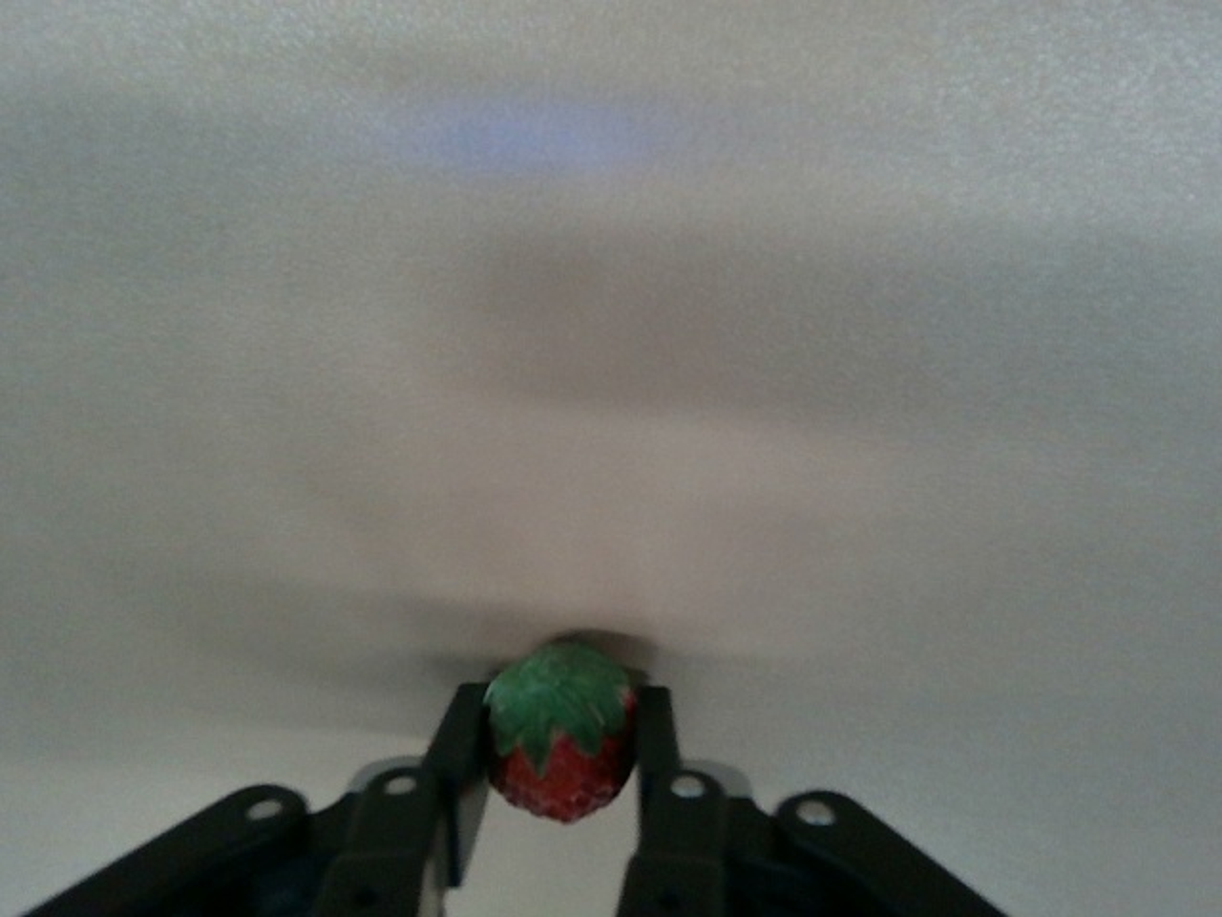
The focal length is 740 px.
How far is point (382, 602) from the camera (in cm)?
15.4
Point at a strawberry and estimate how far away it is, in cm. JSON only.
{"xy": [562, 705], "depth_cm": 13.8}
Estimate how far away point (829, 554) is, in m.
0.148
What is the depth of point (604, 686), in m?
0.143
